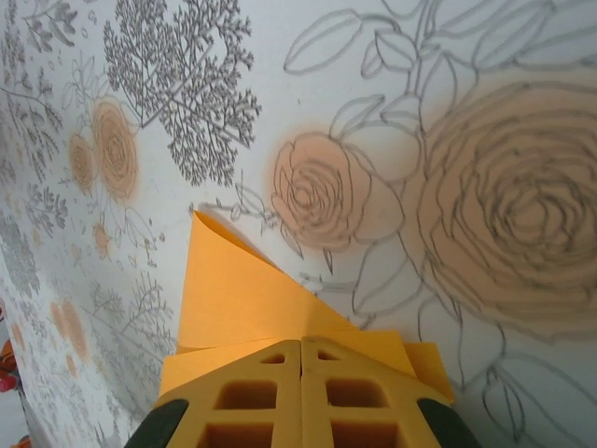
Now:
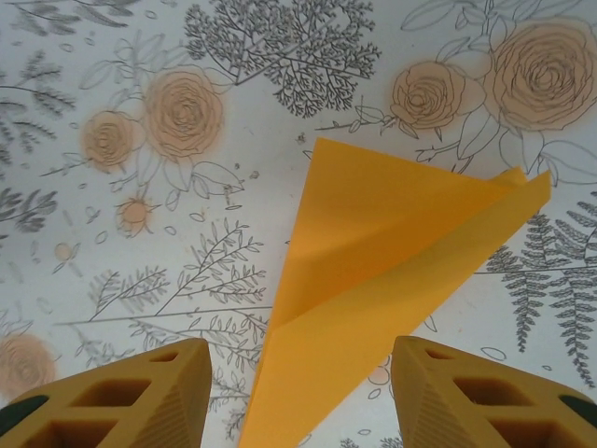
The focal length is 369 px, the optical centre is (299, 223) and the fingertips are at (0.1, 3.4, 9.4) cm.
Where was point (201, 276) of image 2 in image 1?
[140, 318]
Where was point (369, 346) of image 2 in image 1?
out of view
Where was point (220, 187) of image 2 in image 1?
[142, 239]
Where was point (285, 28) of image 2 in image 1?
[171, 58]
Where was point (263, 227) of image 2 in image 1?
[171, 295]
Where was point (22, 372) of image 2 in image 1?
[73, 329]
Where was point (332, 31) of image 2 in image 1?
[210, 66]
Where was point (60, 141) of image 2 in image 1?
[61, 155]
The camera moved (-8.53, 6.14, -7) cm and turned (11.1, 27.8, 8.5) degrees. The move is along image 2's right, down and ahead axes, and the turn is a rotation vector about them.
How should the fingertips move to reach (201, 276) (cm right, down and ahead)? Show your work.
Match in image 1: (140, 318)
Lens distortion: small
Without the rotation = (140, 318) rotated by (-11.1, -27.8, -8.5) degrees = (-160, 525)
Disparity in x = -160 - 201 = -361 px
Pixels from centre = -160 - 299 = -459 px
Depth = (focal length × move right - pixels from centre × move ahead) / disparity = (369 × (-8.53) - (-459) × (-7)) / (-361) = (-3147.57 - 3213) / (-361) = -6360.57 / (-361) = 17.6 cm
Right of the camera = (x - centre x) × depth / focal length = (201 - 299) × 17.6 / 369 = -4.7 cm
Down from the camera = (y - centre y) × depth / focal length = (276 - 223) × 17.6 / 369 = 2.5 cm
Offset = (right, down, depth) - fingertips = (-4.7, 2.5, 17.6) - (0.1, 3.4, 9.4) = (-4.8, -0.9, 8.2) cm
Would the fingertips close on that exact spot? no
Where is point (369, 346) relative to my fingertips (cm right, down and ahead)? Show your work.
Match in image 1: out of view, so can't triangulate
Estimated depth ≈ 14.8 cm
Right of the camera = (x - centre x) × depth / focal length = (369 - 299) × 14.8 / 369 = 2.8 cm
Down from the camera = (y - centre y) × depth / focal length = (346 - 223) × 14.8 / 369 = 4.9 cm
Offset = (right, down, depth) - fingertips = (2.8, 4.9, 14.8) - (0.1, 3.4, 9.4) = (2.7, 1.5, 5.4) cm
Would the fingertips close on that exact spot? no
